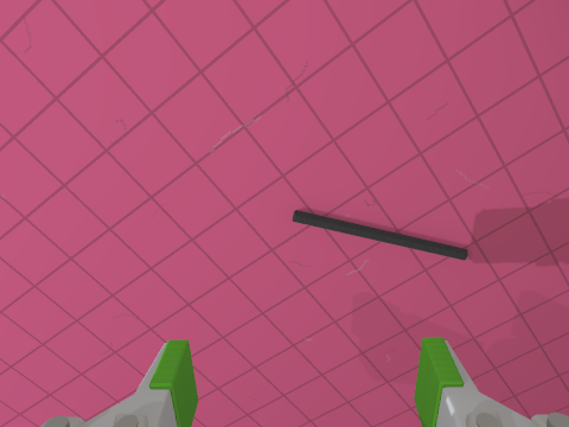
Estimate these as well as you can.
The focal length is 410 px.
How far back from the lens is the point at x=123, y=93?
=> ~15.8 centimeters
How far back from the lens is the point at x=63, y=293?
=> ~19.8 centimeters
How far back from the lens is the point at x=426, y=44?
=> ~14.8 centimeters
How far back from the lens is the point at x=349, y=141?
=> ~16.4 centimeters
How far back from the lens is the point at x=426, y=11?
=> ~14.3 centimeters
How far back from the lens is the point at x=90, y=275?
=> ~19.4 centimeters
